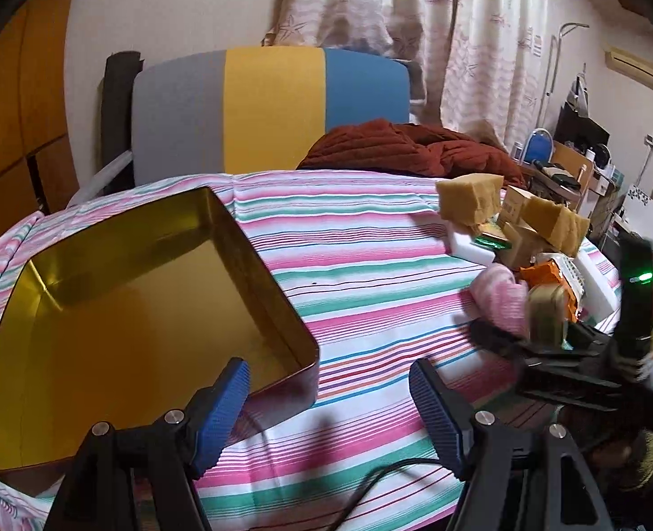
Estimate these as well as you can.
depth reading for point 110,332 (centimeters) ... 19
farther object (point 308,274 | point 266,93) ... point 266,93
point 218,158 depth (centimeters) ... 90
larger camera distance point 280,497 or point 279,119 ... point 279,119
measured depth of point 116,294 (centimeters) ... 22
